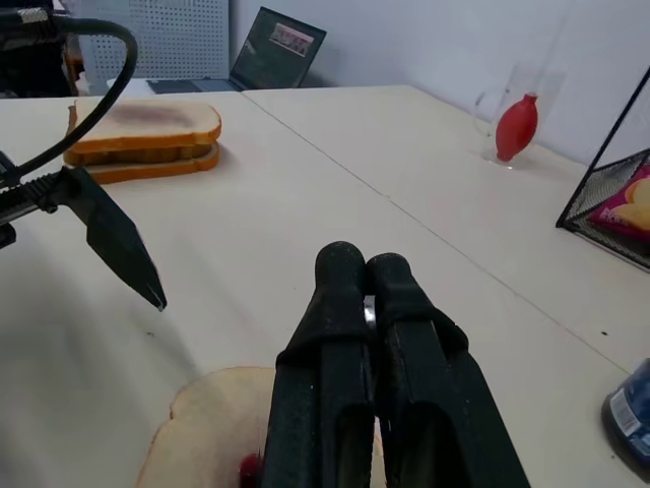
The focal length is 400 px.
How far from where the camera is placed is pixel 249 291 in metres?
0.274

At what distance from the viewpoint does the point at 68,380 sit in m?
0.201

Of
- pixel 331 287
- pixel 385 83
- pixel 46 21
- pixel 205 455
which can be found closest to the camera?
pixel 331 287

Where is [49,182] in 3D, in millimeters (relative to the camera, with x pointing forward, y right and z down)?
(183, -125, -29)

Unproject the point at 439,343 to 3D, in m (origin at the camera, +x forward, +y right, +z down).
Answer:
(0.066, 0.020, 0.016)

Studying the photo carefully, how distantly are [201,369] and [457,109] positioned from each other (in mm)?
715

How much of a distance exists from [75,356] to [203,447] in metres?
0.092

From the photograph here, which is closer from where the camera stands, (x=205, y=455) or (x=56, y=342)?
(x=205, y=455)

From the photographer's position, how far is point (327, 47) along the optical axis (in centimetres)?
104.4

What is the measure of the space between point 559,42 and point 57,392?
2.448 feet

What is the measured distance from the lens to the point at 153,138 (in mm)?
371

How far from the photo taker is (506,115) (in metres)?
0.531

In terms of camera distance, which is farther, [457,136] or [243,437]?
[457,136]

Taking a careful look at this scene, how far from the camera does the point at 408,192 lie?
0.439 meters

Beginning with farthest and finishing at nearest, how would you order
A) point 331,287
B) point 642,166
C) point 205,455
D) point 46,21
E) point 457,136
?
point 457,136 → point 642,166 → point 205,455 → point 46,21 → point 331,287

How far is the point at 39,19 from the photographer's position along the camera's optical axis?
141 mm

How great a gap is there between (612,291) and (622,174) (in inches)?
5.35

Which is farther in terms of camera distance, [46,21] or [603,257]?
[603,257]

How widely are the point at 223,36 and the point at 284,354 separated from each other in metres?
1.412

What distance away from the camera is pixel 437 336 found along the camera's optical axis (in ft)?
0.223

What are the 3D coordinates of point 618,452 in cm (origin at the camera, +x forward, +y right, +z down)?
(21.6, 16.2, 11.3)

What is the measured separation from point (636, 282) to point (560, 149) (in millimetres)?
340

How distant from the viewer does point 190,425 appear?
0.606 ft
